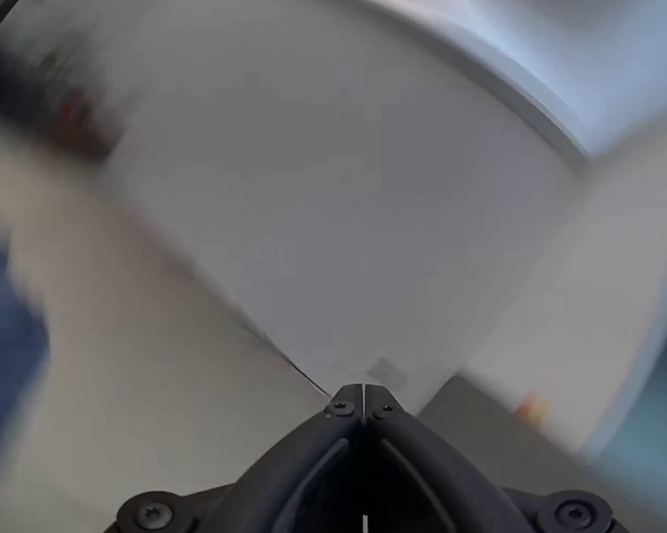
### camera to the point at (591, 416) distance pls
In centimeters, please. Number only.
57.4

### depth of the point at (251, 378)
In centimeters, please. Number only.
113.6

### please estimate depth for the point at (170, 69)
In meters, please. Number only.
1.519

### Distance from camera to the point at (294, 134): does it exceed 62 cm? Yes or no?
yes

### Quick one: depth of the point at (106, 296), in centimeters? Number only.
70.2

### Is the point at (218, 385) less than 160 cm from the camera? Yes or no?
yes

